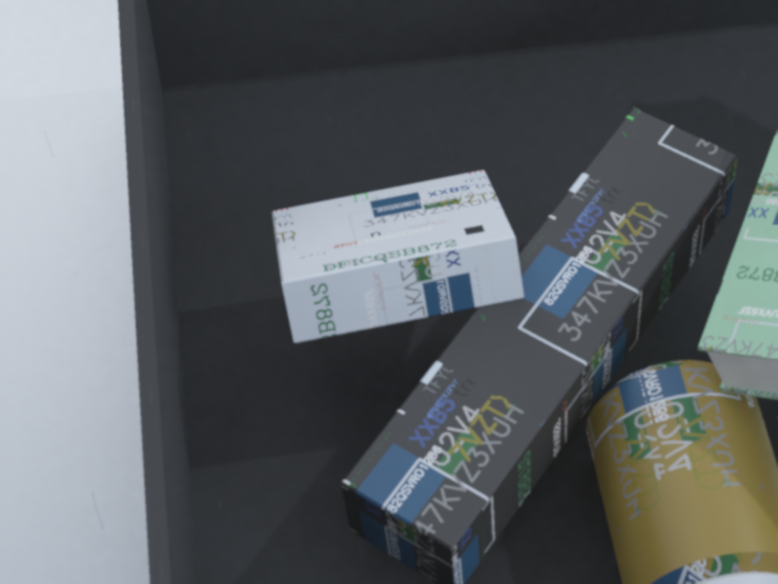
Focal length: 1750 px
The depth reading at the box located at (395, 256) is sixty-two centimetres.
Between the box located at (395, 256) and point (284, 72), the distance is twenty centimetres.
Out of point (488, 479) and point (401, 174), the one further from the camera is point (401, 174).
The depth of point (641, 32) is eighty centimetres.
